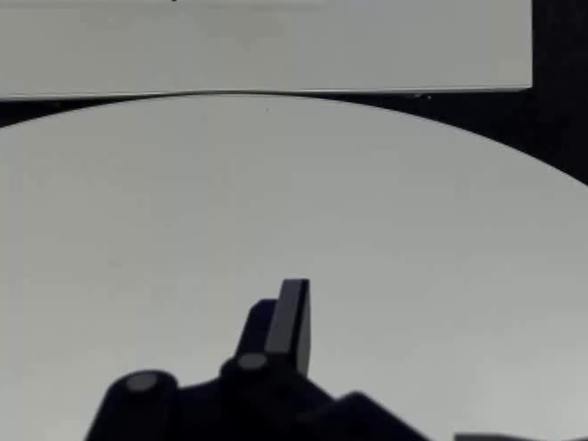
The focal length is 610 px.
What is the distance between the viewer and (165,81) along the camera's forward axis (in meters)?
0.476

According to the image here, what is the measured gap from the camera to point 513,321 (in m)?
0.510

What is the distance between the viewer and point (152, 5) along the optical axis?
47.1 cm

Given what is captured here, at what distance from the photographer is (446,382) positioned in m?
0.509

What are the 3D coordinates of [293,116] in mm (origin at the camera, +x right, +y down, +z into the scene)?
(1, -82, 483)

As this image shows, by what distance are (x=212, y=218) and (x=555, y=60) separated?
1.041 m

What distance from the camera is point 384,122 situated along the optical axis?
490mm

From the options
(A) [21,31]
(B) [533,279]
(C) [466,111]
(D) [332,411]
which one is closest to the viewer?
(D) [332,411]

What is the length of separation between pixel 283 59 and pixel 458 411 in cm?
32.9

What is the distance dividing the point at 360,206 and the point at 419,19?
16.0cm

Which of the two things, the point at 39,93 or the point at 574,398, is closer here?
the point at 39,93

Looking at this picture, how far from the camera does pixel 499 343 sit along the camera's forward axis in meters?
0.510

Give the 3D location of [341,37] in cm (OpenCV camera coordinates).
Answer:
(3.9, -14.6, 48.4)

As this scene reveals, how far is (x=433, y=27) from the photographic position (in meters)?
0.490

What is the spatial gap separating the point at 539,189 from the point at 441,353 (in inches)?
6.47

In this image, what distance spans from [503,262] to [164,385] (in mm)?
443

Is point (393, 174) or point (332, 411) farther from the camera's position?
point (393, 174)

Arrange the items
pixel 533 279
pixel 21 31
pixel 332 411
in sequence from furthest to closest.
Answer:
pixel 533 279 → pixel 21 31 → pixel 332 411

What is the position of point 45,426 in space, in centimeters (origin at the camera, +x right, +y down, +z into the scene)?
(-18.9, 15.8, 48.4)

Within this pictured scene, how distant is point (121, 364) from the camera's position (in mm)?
485

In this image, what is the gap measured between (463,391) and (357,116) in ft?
0.827

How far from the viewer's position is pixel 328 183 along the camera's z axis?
48.9cm

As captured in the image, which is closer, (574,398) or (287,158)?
(287,158)
